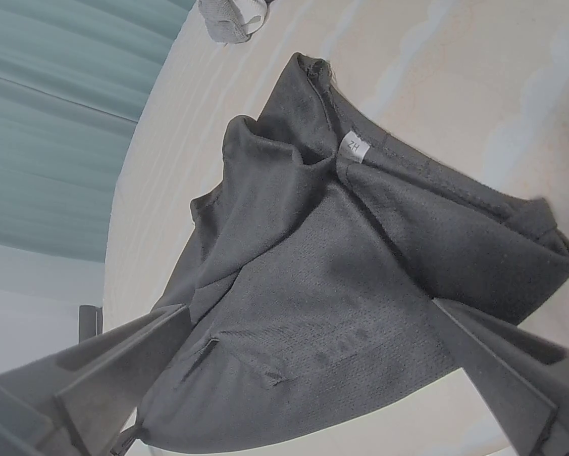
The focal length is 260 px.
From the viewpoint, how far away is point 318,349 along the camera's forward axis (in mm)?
136

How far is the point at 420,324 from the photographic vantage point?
10.0 centimetres

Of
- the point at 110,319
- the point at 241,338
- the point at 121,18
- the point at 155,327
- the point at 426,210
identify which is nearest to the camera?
the point at 155,327

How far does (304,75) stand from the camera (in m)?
0.169

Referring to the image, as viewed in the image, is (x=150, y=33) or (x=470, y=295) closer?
(x=470, y=295)

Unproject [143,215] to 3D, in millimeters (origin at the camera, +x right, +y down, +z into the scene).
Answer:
(-331, -21, 580)

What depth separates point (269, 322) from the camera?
0.169m

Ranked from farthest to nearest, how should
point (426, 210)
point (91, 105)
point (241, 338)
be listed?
point (91, 105)
point (241, 338)
point (426, 210)

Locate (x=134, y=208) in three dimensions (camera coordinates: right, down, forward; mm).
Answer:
(-435, -44, 705)

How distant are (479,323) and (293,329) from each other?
10.3 centimetres

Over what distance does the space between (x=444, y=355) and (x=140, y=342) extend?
0.109m

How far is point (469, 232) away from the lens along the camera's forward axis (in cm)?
8.9

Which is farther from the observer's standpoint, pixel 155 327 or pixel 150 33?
pixel 150 33

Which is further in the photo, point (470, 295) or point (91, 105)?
point (91, 105)

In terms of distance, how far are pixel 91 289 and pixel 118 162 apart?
134.1 cm

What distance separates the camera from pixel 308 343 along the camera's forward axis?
0.142 metres

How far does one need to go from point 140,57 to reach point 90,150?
2.490ft

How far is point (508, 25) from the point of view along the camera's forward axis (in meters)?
0.073

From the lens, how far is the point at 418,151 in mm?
112

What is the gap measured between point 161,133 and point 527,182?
0.686 meters

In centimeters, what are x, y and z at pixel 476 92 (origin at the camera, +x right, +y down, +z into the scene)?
(8.7, -5.8, 9.0)

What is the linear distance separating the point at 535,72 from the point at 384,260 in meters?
0.108

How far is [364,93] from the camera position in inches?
5.52
